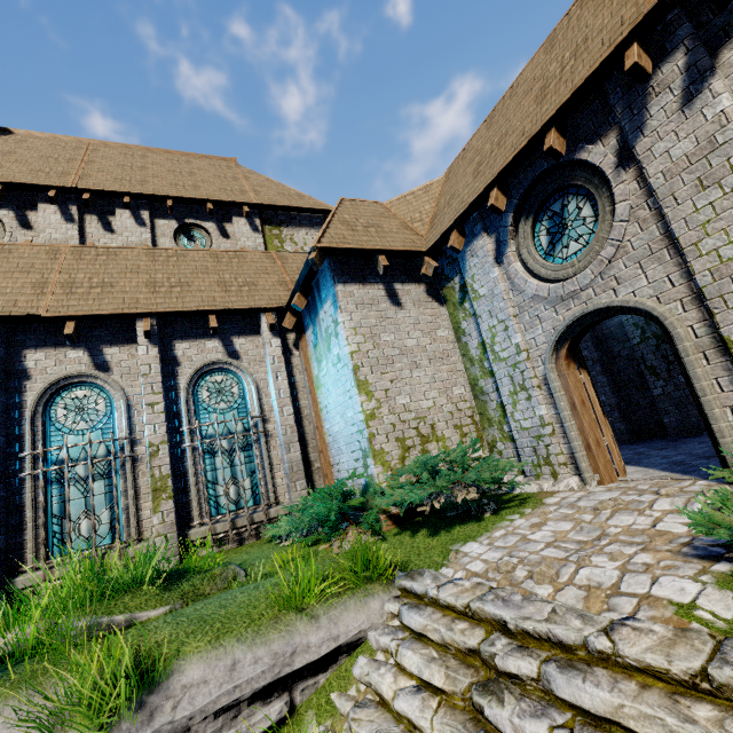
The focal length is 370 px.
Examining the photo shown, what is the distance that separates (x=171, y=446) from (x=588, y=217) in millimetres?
9943

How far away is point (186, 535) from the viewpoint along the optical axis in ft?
27.2

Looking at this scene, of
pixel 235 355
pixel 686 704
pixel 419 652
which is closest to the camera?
pixel 686 704

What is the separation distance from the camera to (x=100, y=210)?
12773 mm

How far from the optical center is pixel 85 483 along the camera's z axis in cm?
806

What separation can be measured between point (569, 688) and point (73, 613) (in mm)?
5344

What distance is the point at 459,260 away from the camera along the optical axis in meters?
8.65

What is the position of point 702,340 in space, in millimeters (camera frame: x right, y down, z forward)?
(4439, -340, 4840)

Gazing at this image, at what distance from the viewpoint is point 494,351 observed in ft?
26.2

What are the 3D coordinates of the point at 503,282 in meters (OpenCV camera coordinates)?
(2.85, -1.75, 7.62)

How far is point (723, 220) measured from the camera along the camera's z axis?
445 centimetres

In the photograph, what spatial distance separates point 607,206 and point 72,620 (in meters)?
9.68

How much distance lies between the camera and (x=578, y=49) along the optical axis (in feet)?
20.1

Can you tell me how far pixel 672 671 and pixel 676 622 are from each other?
1.60 feet

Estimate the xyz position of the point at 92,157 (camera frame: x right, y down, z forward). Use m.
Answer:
(-11.13, -8.48, 14.88)

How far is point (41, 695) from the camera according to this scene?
3701 millimetres

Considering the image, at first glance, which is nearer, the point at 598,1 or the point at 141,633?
the point at 141,633

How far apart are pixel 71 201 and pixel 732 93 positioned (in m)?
16.5

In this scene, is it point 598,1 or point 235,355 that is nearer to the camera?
point 598,1

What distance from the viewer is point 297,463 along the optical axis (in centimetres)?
947

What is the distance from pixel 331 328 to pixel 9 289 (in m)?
7.61

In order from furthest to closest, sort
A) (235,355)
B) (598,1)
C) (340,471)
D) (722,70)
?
(235,355) → (340,471) → (598,1) → (722,70)

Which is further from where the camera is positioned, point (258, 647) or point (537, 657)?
point (258, 647)
